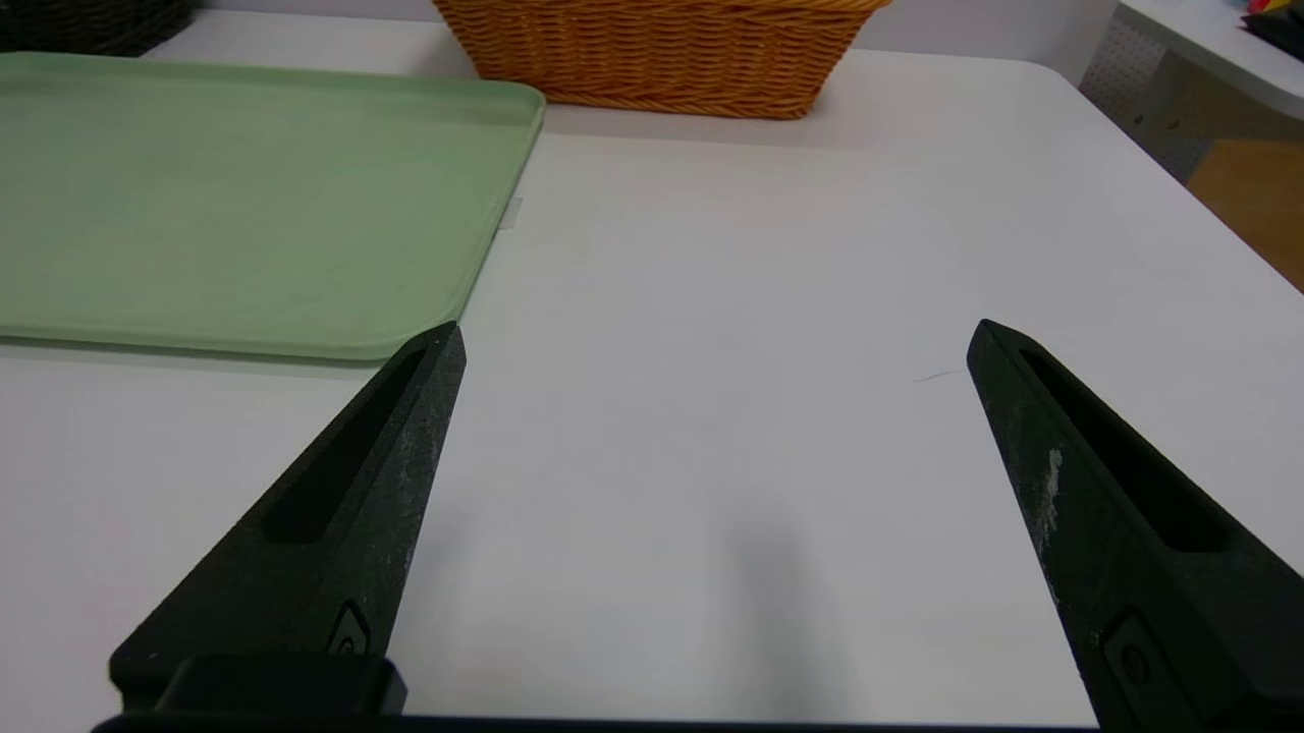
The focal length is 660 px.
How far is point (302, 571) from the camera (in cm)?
6.8
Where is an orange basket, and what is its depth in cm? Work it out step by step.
Location: (699, 57)
Endpoints: (472, 59), (838, 59)
Apparent span = 838 - 472 = 366 px
True span: about 23.2 cm
Depth = focal length * true span / apparent span = 660 * 23.2 / 366 = 41.8 cm
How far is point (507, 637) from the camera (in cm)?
18.1
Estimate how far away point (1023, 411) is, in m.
0.10
